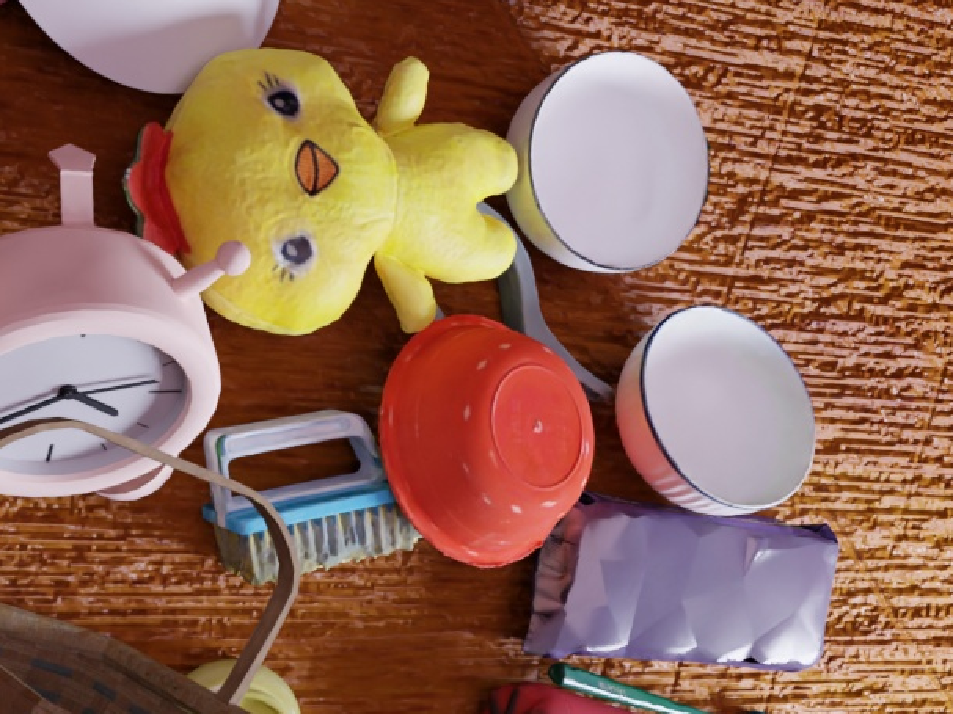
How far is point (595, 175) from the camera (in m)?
0.740
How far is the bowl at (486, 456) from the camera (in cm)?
72.0
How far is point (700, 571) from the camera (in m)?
0.786
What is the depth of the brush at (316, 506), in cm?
72.5
